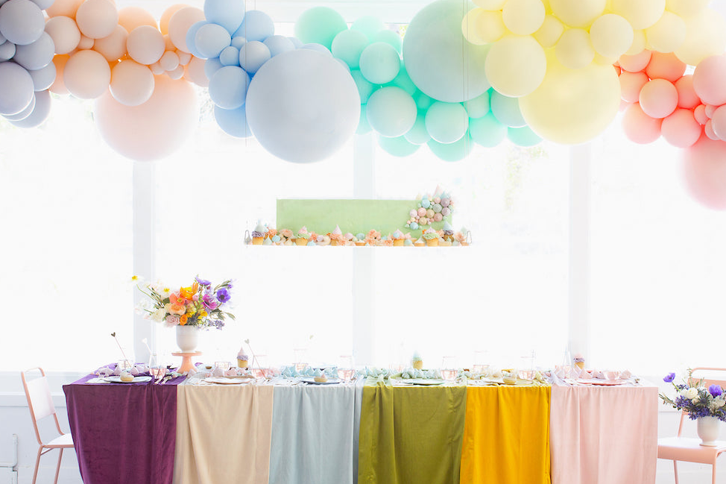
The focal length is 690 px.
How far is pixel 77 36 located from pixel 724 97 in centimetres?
314

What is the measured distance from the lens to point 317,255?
4.58 m

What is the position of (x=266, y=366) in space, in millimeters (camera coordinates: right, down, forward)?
(-581, 751, 4137)

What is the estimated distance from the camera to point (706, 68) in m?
3.33

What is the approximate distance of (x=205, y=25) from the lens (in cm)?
327

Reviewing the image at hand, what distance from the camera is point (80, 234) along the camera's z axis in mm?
4615

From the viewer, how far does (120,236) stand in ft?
15.1

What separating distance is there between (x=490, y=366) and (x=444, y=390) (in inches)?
21.1

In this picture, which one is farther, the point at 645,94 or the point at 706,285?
the point at 706,285

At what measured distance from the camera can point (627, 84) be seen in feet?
11.8

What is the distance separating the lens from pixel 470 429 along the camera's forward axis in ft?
10.9

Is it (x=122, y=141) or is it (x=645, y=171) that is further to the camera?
(x=645, y=171)

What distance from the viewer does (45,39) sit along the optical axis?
3217 millimetres

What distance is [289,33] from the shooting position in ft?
15.3

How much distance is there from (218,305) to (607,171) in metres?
2.68

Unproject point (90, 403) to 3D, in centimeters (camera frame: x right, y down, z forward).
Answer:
(-135, 80, 341)

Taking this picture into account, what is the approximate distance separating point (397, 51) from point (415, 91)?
0.75 feet

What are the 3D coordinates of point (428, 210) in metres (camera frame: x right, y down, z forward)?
(0.39, -0.18, 4.02)

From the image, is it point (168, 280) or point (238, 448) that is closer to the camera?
point (238, 448)

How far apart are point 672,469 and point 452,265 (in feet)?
6.16

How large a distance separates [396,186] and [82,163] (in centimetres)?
209
